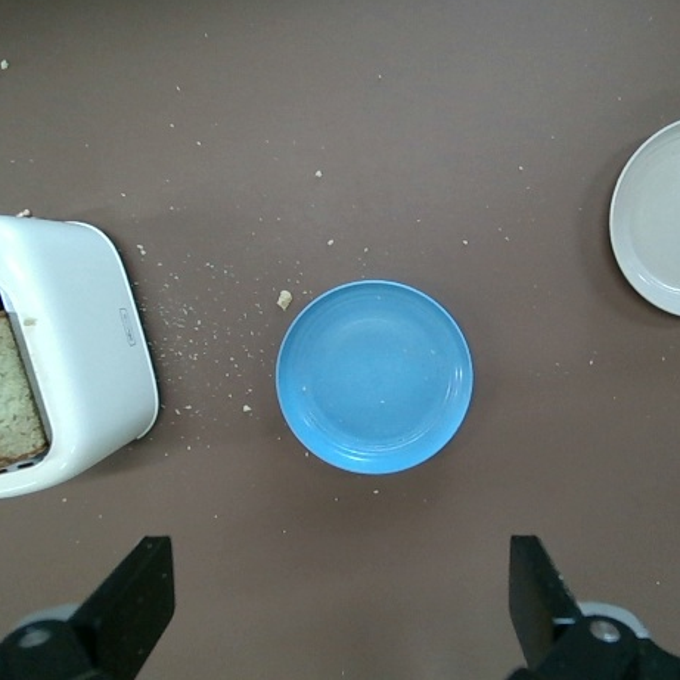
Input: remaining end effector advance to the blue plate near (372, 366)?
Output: The along-axis distance from the fingertips to the blue plate near (372, 366) works out to 42.6 cm.
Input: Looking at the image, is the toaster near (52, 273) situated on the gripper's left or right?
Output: The toaster near (52, 273) lies to the gripper's left.
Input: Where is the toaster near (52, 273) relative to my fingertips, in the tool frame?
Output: The hand-frame displacement from the fingertips to the toaster near (52, 273) is 25.0 cm to the left, 8.3 cm up and 29.4 cm forward.
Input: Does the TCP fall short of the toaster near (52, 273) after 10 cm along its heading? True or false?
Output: True
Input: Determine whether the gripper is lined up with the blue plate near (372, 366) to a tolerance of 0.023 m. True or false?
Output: True
